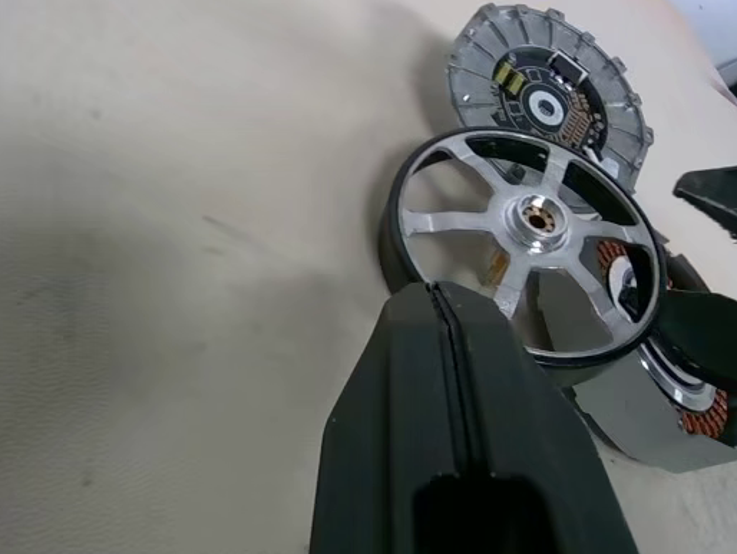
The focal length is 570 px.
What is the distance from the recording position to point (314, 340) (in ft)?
0.432

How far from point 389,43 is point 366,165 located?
7.6cm

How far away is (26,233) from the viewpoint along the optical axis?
0.344 ft

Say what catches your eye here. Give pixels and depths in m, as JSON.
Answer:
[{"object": "ribbed silver lid", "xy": [544, 85], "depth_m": 0.213}]

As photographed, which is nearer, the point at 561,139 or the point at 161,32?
the point at 161,32

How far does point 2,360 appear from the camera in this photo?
0.093 meters

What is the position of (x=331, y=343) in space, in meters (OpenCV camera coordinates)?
(-0.009, 0.016, 0.134)

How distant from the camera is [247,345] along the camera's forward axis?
0.121 meters

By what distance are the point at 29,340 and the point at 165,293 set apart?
2.6cm

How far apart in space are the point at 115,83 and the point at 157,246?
0.144 feet

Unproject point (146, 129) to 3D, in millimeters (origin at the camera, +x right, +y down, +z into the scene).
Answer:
(-52, -34, 131)

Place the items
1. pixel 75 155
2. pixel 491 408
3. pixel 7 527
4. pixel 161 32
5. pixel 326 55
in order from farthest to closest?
pixel 326 55 → pixel 161 32 → pixel 75 155 → pixel 7 527 → pixel 491 408

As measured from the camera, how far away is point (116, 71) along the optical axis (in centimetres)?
13.4

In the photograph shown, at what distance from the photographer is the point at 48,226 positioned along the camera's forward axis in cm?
10.8

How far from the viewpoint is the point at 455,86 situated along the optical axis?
0.189 meters

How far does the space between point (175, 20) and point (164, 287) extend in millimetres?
83

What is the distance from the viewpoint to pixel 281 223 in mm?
142

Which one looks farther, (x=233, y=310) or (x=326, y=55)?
(x=326, y=55)
